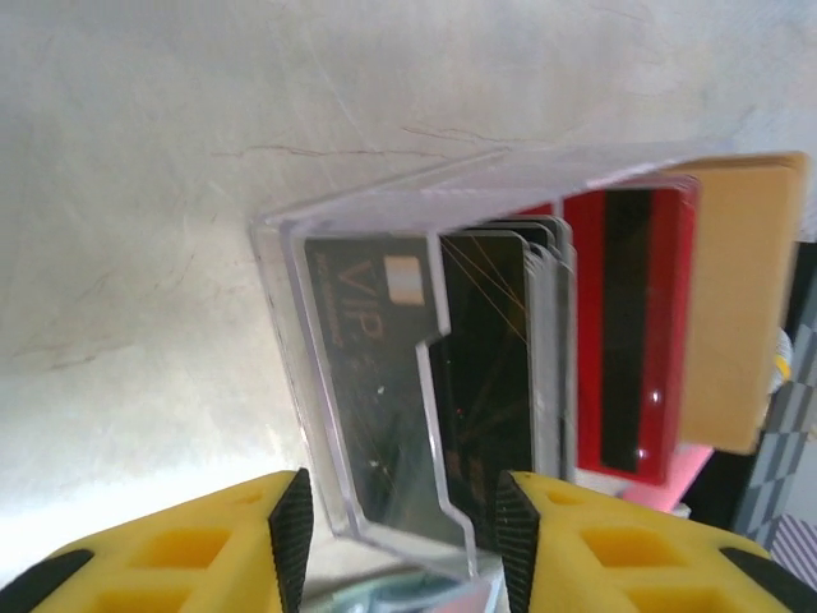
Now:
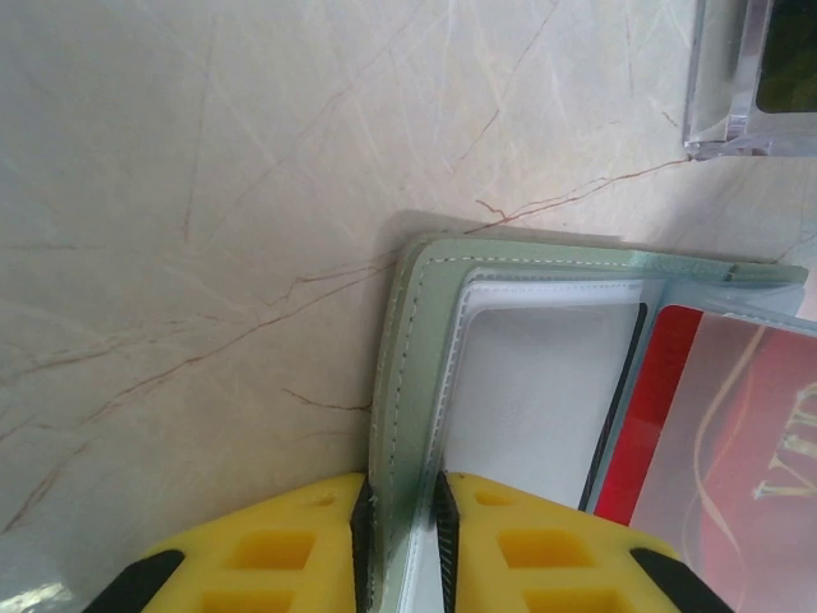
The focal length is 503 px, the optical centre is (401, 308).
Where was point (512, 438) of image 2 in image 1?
out of view
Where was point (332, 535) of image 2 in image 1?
on the gripper
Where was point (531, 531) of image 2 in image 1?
moved
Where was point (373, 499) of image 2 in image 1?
on the gripper
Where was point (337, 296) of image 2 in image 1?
out of view
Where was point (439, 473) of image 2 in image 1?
on the gripper
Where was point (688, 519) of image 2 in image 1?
out of view
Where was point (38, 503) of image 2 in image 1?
out of view
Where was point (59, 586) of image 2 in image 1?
out of view
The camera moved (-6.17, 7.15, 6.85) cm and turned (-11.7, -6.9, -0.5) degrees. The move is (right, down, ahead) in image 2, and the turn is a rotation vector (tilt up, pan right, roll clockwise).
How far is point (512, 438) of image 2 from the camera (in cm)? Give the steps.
In image 1: out of view, so can't triangulate
Depth by eye ≈ 10.4 cm
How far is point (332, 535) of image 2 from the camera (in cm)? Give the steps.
In image 1: it moves with the camera, so can't triangulate
Depth by eye ≈ 6.6 cm
